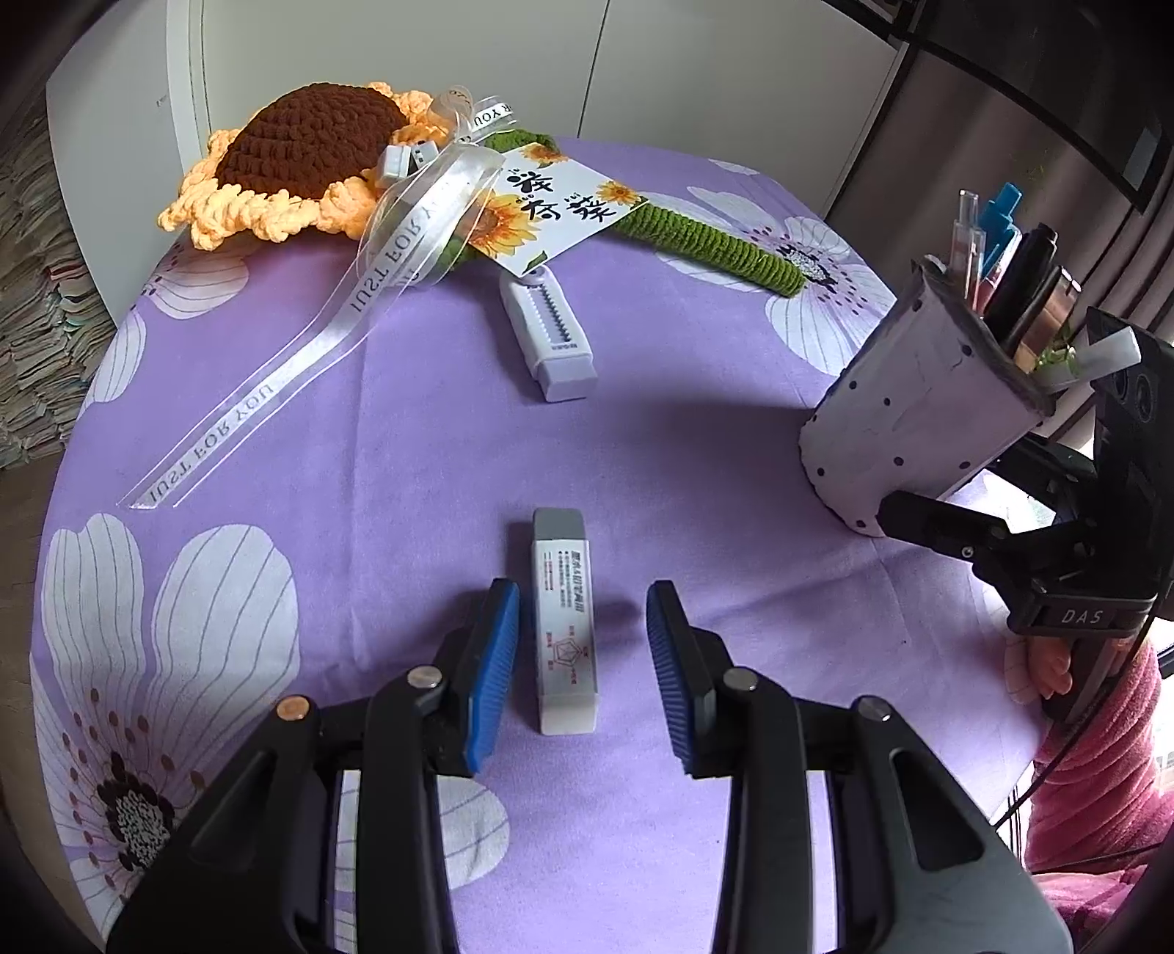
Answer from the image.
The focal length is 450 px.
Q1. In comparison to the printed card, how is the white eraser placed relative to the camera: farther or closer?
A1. Closer

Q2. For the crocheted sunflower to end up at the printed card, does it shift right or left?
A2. Right

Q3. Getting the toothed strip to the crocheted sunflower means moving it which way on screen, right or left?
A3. Left

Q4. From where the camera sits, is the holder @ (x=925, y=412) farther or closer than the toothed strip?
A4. Closer

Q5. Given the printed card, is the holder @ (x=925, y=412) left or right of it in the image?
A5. Right

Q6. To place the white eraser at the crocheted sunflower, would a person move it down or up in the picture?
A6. Up

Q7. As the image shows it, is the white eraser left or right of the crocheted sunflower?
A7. Right

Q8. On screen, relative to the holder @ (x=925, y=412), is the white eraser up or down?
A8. Down

